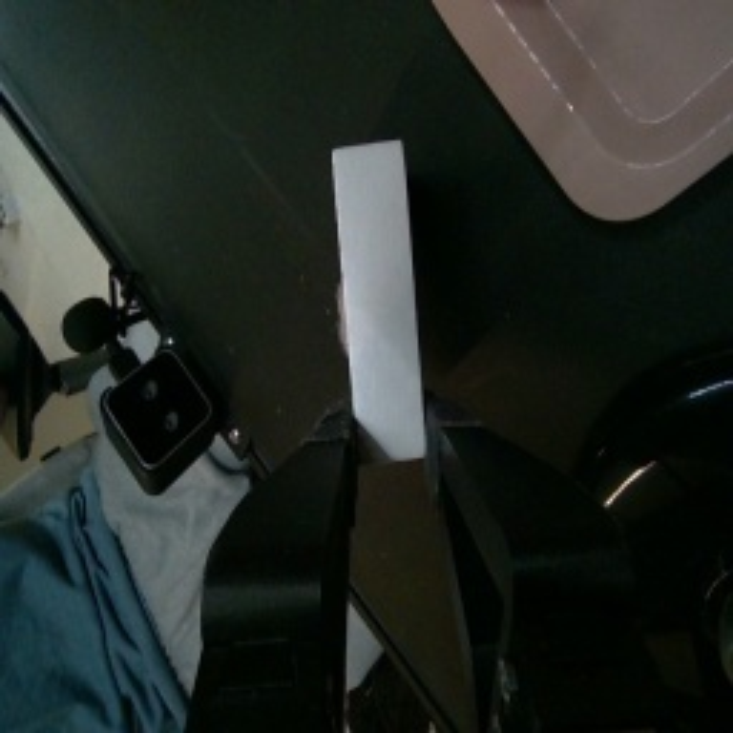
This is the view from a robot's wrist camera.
Next: the spot at (528, 121) or the spot at (416, 104), which is closer to the camera?
A: the spot at (528, 121)
B: the spot at (416, 104)
Answer: A: the spot at (528, 121)
Next: the spot at (453, 64) or the plate seen at (617, 87), which is closer to the camera?
A: the plate seen at (617, 87)
B: the spot at (453, 64)
Answer: A: the plate seen at (617, 87)
Next: the spot at (471, 136) or the spot at (230, 322), which is closer to the camera?
A: the spot at (471, 136)
B: the spot at (230, 322)
Answer: A: the spot at (471, 136)
Next: the spot at (591, 230) or the spot at (450, 662), which is closer to the camera?
A: the spot at (450, 662)
B: the spot at (591, 230)
Answer: B: the spot at (591, 230)
Determine the distance from the spot at (591, 230) to the spot at (453, 64).
A: 55 millimeters
B: 15 millimeters
C: 106 millimeters
D: 28 millimeters
Answer: A: 55 millimeters
